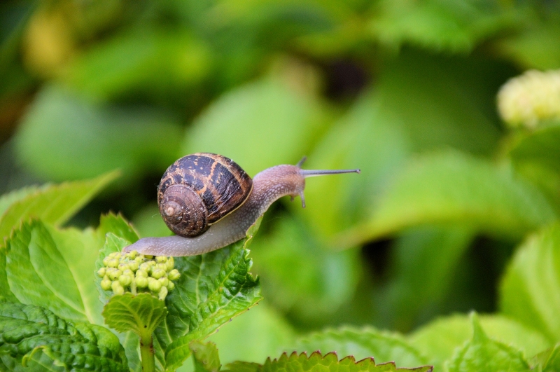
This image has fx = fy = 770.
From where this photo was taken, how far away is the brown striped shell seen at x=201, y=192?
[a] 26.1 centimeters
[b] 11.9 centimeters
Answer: [a] 26.1 centimeters
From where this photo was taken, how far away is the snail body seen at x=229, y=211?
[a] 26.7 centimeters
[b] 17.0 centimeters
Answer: [a] 26.7 centimeters
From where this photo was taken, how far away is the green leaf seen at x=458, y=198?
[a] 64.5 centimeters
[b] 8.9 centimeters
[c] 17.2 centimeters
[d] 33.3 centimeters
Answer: [d] 33.3 centimeters
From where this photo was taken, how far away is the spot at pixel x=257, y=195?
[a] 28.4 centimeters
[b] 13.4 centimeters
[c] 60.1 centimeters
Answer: [a] 28.4 centimeters
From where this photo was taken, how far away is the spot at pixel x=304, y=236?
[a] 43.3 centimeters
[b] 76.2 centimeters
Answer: [a] 43.3 centimeters
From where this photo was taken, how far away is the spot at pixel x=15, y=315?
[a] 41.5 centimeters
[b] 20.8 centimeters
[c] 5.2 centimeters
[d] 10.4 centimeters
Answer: [b] 20.8 centimeters
